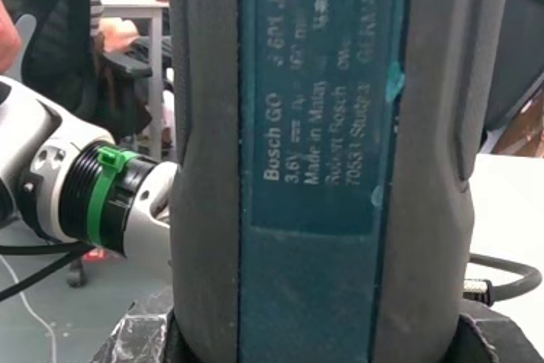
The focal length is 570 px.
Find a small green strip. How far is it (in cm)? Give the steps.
Location: (113, 160)
Edges: (87, 232), (119, 149)
Size in the image = √((119 - 87)² + (232 - 149)²) = 89 px
Real size ≈ 4.4 cm
Distance = focal length × real size / size in the image = 570 × 4.4 / 89 = 28.2 cm
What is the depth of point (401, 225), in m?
0.061
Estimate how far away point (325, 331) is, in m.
0.064
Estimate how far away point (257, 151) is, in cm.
6.0
